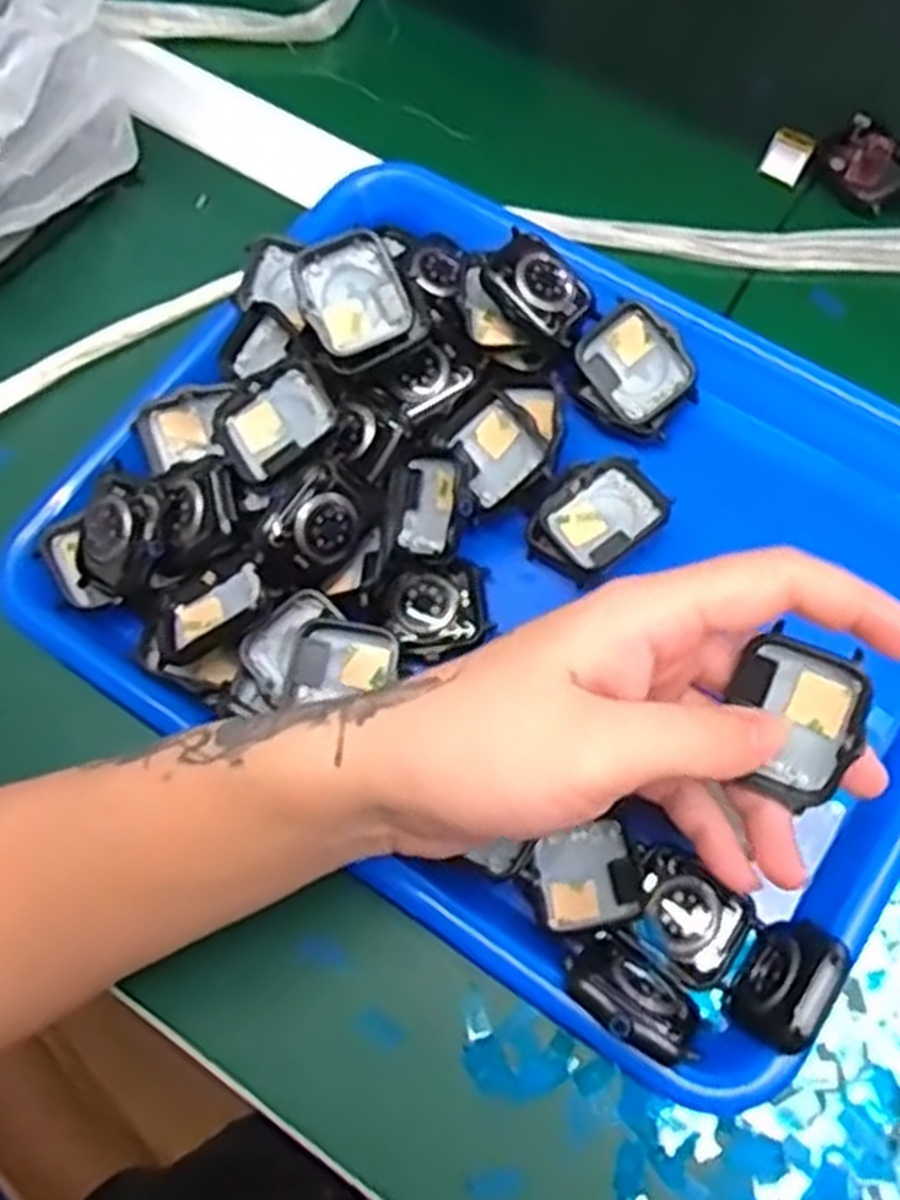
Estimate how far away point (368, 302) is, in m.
0.38
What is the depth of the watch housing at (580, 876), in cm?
33.9
